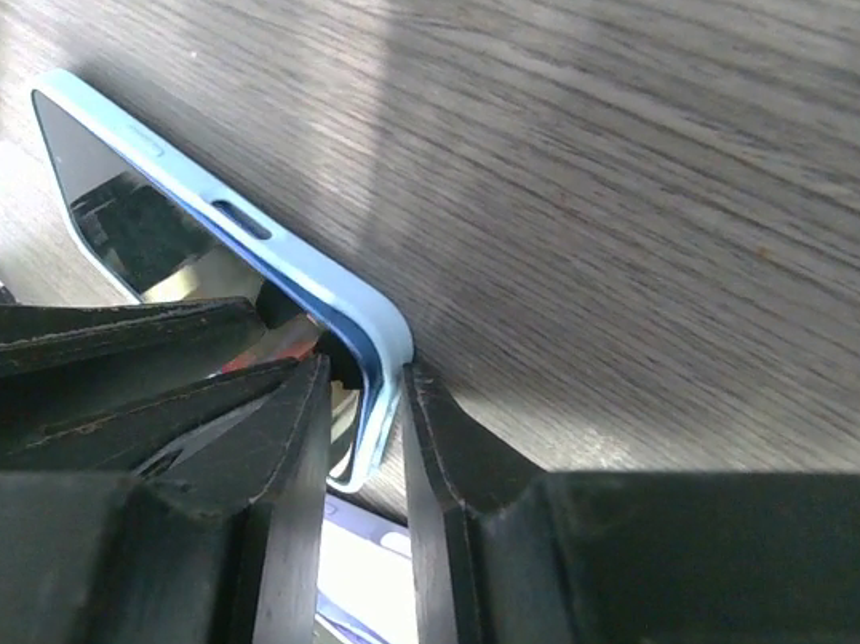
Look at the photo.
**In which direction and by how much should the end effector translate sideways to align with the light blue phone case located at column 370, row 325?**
right: 1 millimeter

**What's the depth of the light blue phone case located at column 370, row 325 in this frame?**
approx. 137 millimeters

